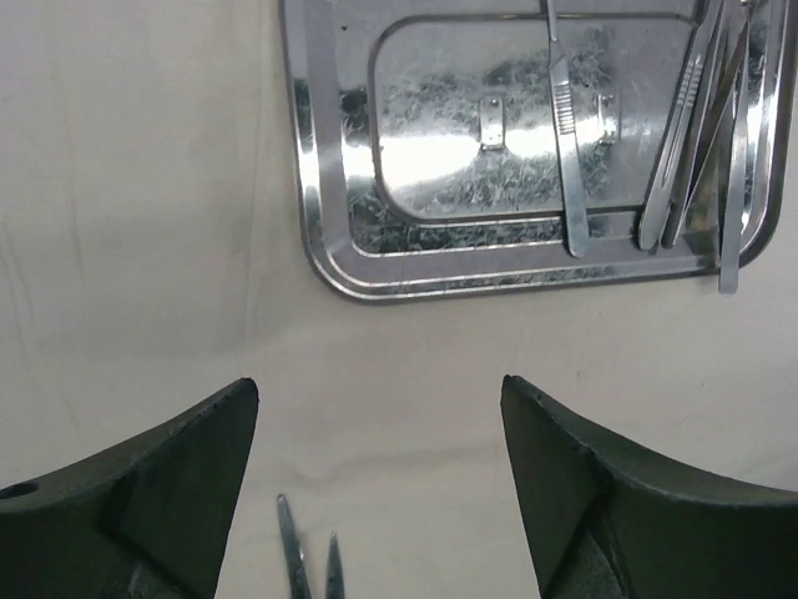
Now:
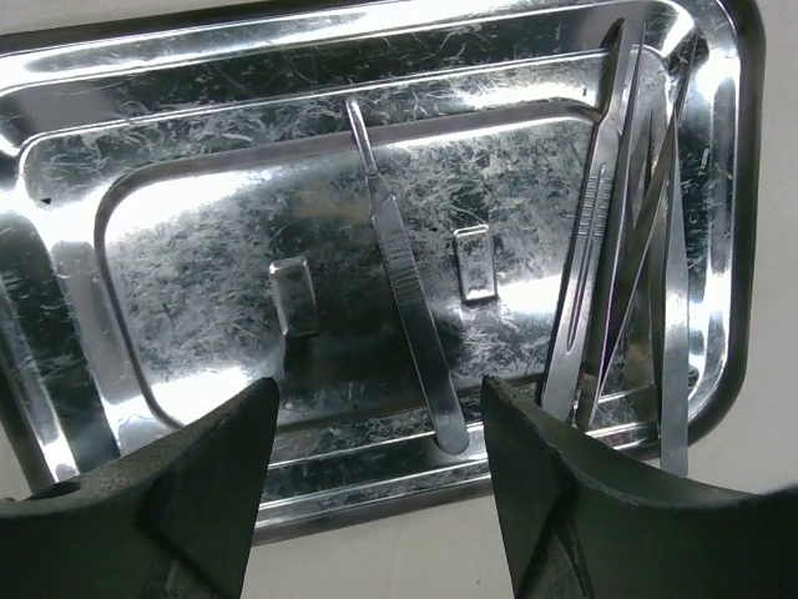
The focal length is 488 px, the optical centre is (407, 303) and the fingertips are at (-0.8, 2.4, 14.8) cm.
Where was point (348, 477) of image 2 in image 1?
[503, 264]
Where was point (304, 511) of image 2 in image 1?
[471, 286]
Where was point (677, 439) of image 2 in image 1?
[732, 262]
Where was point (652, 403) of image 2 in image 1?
[715, 240]
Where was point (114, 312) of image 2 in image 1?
[372, 112]
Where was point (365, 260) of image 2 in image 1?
[540, 100]
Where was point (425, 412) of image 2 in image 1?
[560, 223]
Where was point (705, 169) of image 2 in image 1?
[760, 70]
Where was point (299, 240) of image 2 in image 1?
[501, 79]
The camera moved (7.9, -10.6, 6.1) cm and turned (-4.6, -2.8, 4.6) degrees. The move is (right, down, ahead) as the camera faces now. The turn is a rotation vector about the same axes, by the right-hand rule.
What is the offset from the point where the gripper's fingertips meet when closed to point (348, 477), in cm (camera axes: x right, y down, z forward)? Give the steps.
In image 1: (503, 264)
Lens distortion: small
Without the rotation = (503, 264) rotated by (4.6, 2.8, -4.6) degrees = (524, 215)
Disparity in y = 215 - 477 = -262 px
Pixels from centre = 215 - 303 = -88 px
Depth = (focal length * move down - pixels from centre * move ahead) / disparity = (488 * (-10.6) - (-88) * 6.1) / (-262) = (-5172.8 - (-536.8)) / (-262) = -4636 / (-262) = 17.7 cm
Right of the camera = (x - centre x) * depth / focal length = (348 - 407) * 17.7 / 488 = -2.1 cm
Down from the camera = (y - centre y) * depth / focal length = (477 - 303) * 17.7 / 488 = 6.3 cm
Offset = (right, down, depth) - fingertips = (-2.1, 6.3, 17.7) - (-0.8, 2.4, 14.8) = (-1.3, 3.9, 2.9) cm
Between the fingers? no
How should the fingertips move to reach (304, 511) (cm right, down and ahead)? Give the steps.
In image 1: (471, 286)
Lens distortion: small
Without the rotation = (471, 286) rotated by (4.6, 2.8, -4.6) degrees = (493, 240)
Disparity in y = 240 - 511 = -271 px
Pixels from centre = 240 - 303 = -63 px
Depth = (focal length * move down - pixels from centre * move ahead) / disparity = (488 * (-10.6) - (-63) * 6.1) / (-271) = (-5172.8 - (-384.3)) / (-271) = -4788.5 / (-271) = 17.7 cm
Right of the camera = (x - centre x) * depth / focal length = (304 - 407) * 17.7 / 488 = -3.7 cm
Down from the camera = (y - centre y) * depth / focal length = (511 - 303) * 17.7 / 488 = 7.5 cm
Offset = (right, down, depth) - fingertips = (-3.7, 7.5, 17.7) - (-0.8, 2.4, 14.8) = (-2.9, 5.1, 2.9) cm
Between the fingers? no
